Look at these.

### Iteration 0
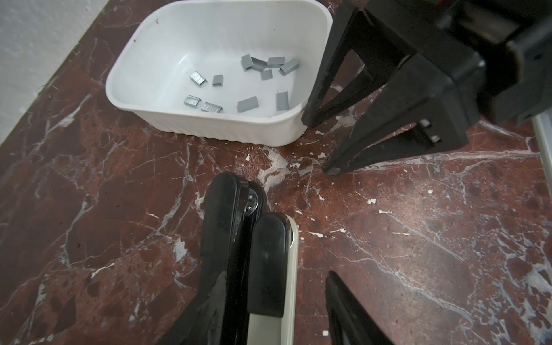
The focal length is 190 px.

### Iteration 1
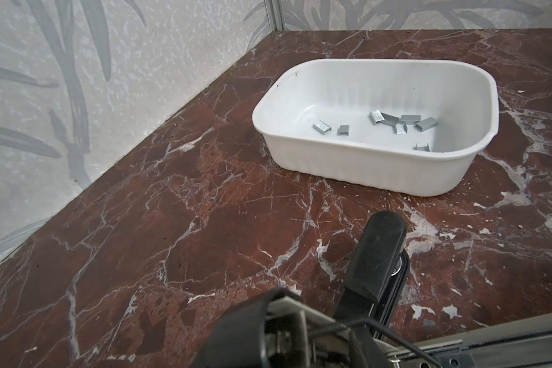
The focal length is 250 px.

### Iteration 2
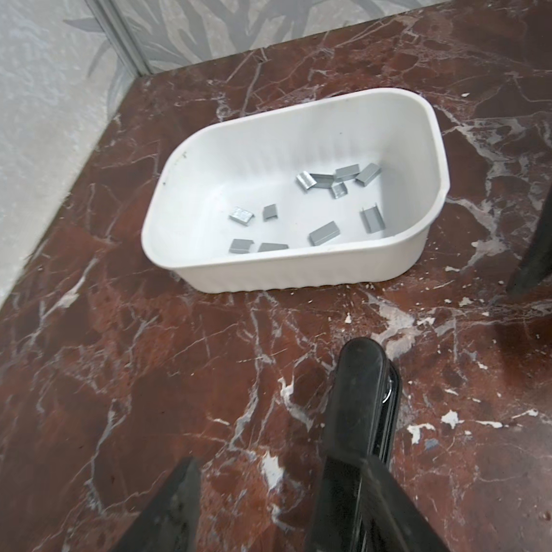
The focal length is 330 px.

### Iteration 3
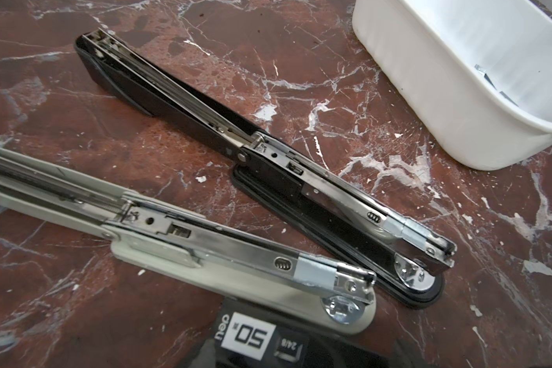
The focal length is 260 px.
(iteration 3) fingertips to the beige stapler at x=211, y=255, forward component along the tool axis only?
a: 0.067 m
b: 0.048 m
b

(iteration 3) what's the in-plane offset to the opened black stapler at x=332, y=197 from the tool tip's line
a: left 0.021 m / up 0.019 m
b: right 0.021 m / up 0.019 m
b

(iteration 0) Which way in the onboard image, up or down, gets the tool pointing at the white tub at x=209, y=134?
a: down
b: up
b

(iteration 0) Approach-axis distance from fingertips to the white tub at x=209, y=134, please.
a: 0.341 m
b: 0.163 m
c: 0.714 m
b

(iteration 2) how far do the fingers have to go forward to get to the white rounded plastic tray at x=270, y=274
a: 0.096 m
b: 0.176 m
b

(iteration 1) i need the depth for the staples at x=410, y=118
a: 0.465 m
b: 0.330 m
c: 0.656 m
b

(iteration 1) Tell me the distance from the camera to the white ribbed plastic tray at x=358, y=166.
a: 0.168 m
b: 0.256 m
b

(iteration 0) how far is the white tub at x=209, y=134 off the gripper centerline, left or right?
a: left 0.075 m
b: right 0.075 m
a

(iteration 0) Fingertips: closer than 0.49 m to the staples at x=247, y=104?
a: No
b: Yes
b

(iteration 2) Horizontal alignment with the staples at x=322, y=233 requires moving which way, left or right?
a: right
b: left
a

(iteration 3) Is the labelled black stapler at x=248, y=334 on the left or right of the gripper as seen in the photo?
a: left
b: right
a

